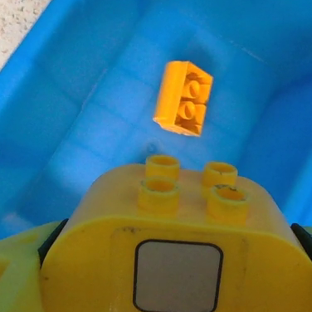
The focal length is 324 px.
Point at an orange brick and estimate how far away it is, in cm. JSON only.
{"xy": [184, 97], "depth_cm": 23.7}
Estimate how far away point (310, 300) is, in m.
0.069
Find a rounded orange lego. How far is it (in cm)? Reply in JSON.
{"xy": [183, 255], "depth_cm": 6.6}
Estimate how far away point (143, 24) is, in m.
0.262
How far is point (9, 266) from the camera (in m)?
0.067
